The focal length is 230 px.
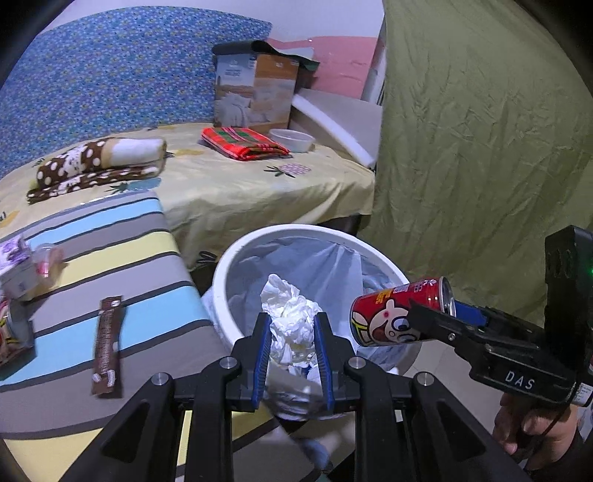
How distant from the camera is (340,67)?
907mm

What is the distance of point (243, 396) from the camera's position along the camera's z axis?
66 millimetres

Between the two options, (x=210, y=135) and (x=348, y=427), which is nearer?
(x=348, y=427)

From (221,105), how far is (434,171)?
3.875 feet

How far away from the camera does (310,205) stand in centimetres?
73.4

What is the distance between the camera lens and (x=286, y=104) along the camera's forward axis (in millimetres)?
1073

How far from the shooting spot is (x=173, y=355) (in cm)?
15.3

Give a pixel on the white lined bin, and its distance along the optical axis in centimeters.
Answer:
[222,274], 22.3 centimeters

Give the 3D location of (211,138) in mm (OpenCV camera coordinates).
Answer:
(-339, -496, 796)

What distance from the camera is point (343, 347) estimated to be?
88mm

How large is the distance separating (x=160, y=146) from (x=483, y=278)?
4.550 feet

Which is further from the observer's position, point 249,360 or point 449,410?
point 249,360

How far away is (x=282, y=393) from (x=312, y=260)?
0.704 ft

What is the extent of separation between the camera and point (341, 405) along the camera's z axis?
6.4 cm

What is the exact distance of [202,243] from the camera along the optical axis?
54.5 cm

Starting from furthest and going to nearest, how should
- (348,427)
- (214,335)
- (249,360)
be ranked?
(348,427), (214,335), (249,360)

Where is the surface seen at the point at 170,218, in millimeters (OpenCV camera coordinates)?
(-280, -95, 460)

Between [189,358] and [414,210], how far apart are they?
99.2 centimetres
